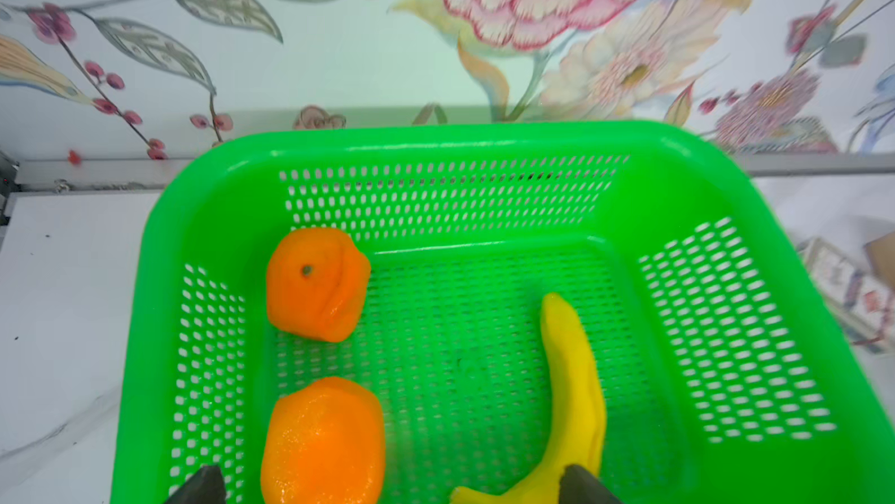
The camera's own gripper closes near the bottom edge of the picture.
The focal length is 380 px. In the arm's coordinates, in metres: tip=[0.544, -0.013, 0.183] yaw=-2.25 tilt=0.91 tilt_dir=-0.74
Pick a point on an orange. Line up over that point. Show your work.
Orange: pixel (324, 457)
Going straight down, the gripper lands at: (368, 477)
Error right in the picture: about -0.024 m
Error up in the picture: about 0.009 m
Picture right, in the arm's axes = (cos(yaw), sin(yaw)) = (cos(-2.25), sin(-2.25)) = (-0.628, -0.778)
Picture up, in the arm's axes = (-sin(yaw), cos(yaw)) = (0.778, -0.628)
Move = error right * picture right + error up * picture up = -0.024 * (-0.628, -0.778) + 0.009 * (0.778, -0.628) = (0.022, 0.013) m
Goal = tip + move = (0.544, -0.013) + (0.022, 0.013) = (0.566, 0.000) m
Distance to move = sqrt(0.022^2 + 0.013^2) = 0.026 m
Lined up already (within 0.02 m)? 0.026 >= 0.02, so no
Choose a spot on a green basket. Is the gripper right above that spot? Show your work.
Green basket: pixel (756, 457)
Going straight down, the gripper lands at: (368, 477)
Error right in the picture: about 0.247 m
Error up in the picture: about 0.008 m
Picture right, in the arm's axes = (cos(yaw), sin(yaw)) = (cos(-2.25), sin(-2.25)) = (-0.628, -0.778)
Picture up, in the arm's axes = (-sin(yaw), cos(yaw)) = (0.778, -0.628)
Move = error right * picture right + error up * picture up = 0.247 * (-0.628, -0.778) + 0.008 * (0.778, -0.628) = (-0.149, -0.197) m
Goal = tip + move = (0.544, -0.013) + (-0.149, -0.197) = (0.395, -0.210) m
Distance to move = sqrt((-0.149)^2 + (-0.197)^2) = 0.247 m
Lined up (within 0.02 m)? 0.247 >= 0.02, so no
